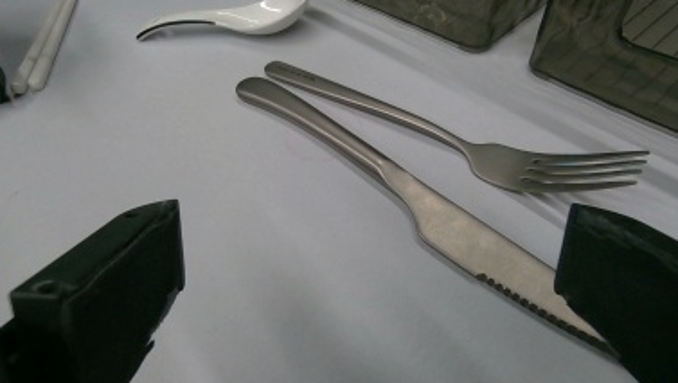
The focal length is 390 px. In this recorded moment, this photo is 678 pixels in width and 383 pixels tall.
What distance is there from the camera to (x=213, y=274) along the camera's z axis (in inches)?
6.24

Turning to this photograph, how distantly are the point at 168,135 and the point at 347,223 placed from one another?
0.384 feet

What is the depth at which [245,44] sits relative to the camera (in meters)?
0.254

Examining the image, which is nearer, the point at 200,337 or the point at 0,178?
the point at 200,337

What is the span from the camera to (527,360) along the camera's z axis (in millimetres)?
126

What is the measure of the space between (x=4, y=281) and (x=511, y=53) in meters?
0.272

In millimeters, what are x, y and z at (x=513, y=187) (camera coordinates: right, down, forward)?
(71, -2, 162)

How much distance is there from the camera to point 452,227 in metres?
0.156

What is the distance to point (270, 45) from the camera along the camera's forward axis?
24.9 centimetres

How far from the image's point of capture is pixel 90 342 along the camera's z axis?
0.057 metres

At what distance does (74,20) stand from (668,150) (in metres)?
0.402

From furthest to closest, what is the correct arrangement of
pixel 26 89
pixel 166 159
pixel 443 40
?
pixel 26 89, pixel 443 40, pixel 166 159

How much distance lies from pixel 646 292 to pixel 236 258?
13.3 centimetres

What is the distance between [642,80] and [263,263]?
0.597ft

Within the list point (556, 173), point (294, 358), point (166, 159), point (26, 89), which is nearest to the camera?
point (294, 358)

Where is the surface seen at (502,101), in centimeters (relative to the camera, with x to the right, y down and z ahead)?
(8.0, -4.4, 19.3)

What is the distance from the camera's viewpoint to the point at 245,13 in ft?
0.847

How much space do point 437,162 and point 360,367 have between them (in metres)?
0.092

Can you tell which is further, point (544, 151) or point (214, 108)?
point (214, 108)

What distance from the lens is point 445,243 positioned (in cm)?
15.2

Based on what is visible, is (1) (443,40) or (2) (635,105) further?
(1) (443,40)

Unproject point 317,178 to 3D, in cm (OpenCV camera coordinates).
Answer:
(-1.0, -0.6, 18.0)

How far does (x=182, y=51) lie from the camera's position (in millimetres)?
260
